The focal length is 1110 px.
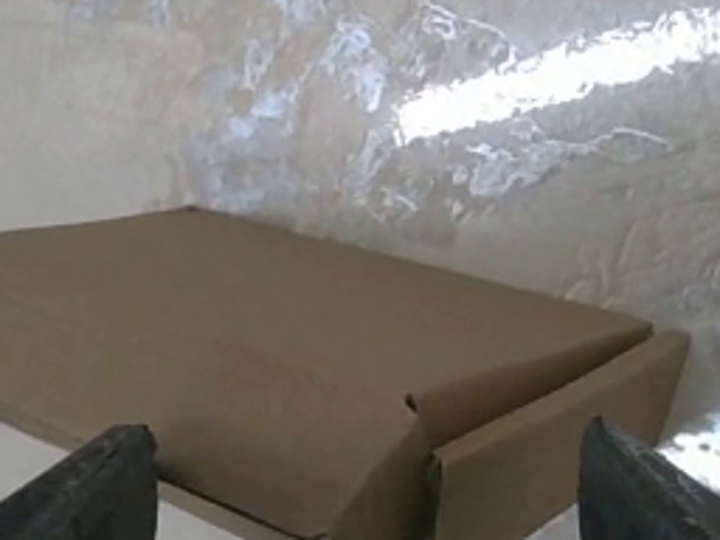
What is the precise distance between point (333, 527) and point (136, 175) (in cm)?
18.2

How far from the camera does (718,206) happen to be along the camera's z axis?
20.1 centimetres

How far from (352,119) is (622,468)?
5.57 inches

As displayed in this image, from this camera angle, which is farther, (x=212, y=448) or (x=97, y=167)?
(x=97, y=167)

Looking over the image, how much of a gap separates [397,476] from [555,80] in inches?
4.10

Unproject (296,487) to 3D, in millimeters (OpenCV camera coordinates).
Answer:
(-8, 28, 141)

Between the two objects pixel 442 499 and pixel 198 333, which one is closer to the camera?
pixel 442 499

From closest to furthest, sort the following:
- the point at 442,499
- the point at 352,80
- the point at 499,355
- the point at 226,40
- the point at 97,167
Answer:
the point at 442,499 < the point at 499,355 < the point at 352,80 < the point at 226,40 < the point at 97,167

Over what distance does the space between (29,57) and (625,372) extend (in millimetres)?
209

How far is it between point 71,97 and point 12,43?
3.0 cm

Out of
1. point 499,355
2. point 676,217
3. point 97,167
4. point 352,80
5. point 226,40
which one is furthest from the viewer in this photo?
point 97,167

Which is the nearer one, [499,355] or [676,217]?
[499,355]

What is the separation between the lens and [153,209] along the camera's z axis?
0.972 ft

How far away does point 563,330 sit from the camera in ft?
0.640

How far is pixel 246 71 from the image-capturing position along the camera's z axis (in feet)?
0.883

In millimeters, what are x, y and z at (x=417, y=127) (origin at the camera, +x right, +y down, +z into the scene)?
(12, -30, 240)

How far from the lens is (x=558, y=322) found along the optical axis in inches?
7.88

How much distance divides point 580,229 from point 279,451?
96 millimetres

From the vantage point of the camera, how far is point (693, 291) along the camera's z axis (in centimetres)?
20.6

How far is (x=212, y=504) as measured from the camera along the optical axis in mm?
145

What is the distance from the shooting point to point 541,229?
0.736ft

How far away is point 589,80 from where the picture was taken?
21.4cm

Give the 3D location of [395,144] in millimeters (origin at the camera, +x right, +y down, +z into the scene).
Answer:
(8, -27, 244)
